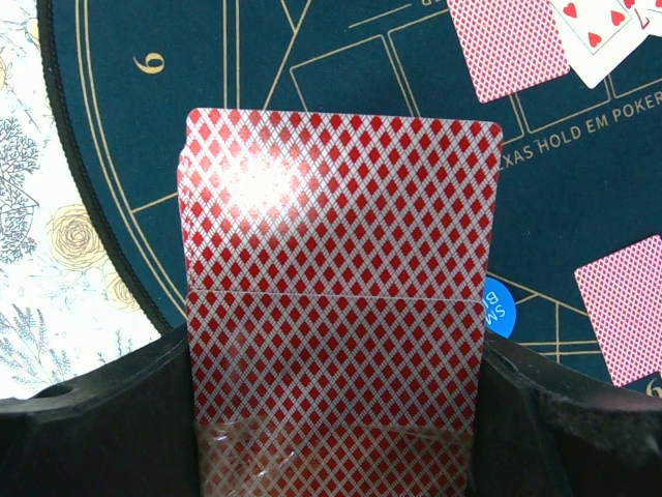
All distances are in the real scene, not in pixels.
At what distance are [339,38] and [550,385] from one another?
0.24m

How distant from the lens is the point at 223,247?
0.308 feet

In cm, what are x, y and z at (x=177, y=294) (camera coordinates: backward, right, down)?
(-26.6, -9.1, 2.7)

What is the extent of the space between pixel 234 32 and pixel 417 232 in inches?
8.62

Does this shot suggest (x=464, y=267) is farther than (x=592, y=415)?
Yes

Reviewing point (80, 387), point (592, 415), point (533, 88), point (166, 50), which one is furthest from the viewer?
point (533, 88)

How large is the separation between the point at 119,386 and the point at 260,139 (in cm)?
5.3

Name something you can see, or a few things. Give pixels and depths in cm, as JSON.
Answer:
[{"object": "deck", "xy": [338, 259], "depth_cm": 9.4}]

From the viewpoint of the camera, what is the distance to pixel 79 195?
10.28 inches

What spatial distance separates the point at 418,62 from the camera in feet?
0.89

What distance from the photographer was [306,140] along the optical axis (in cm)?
9.2

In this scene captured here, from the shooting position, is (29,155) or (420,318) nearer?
(420,318)

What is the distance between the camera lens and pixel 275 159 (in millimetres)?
92

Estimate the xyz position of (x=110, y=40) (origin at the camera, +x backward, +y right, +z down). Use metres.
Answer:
(-0.253, -0.125, -0.117)

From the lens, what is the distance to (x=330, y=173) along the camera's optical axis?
92 millimetres

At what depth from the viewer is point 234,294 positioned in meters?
0.10

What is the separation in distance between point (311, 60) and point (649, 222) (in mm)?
244

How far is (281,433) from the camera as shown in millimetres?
100
